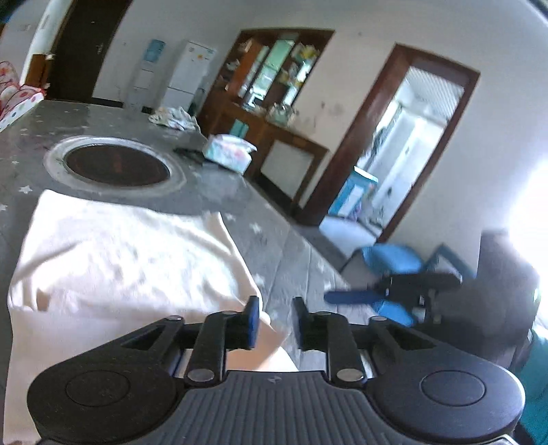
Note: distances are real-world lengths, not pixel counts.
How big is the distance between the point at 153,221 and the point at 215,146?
1.215ft

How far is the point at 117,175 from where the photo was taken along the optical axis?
397 mm

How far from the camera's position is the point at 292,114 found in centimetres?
226.0

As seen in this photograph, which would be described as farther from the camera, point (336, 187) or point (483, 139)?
point (336, 187)

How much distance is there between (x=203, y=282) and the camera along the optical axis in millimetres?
281

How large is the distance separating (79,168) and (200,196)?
9.86 inches

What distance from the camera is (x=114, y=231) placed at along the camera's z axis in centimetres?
26.8

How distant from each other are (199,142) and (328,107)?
1.88m

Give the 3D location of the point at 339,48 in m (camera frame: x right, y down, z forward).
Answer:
(0.672, -2.030, 2.057)

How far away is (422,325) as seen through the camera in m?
0.16

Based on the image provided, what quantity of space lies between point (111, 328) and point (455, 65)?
2.42 meters

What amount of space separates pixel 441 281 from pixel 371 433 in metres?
0.23

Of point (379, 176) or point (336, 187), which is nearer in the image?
point (336, 187)

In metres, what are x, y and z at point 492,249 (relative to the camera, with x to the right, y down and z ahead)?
(0.191, 0.008, 0.164)

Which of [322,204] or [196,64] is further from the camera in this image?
[196,64]

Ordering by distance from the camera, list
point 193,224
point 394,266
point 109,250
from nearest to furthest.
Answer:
point 109,250 < point 193,224 < point 394,266

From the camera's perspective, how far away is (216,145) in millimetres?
621

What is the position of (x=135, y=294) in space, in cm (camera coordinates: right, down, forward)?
(-13.6, 5.3, 21.8)

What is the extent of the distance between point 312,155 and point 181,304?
231.1 centimetres

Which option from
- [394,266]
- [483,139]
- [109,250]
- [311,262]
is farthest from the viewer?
[483,139]

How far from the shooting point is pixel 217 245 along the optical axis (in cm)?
34.6

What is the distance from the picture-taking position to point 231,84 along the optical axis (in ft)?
11.83

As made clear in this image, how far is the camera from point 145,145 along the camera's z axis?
56.9 cm
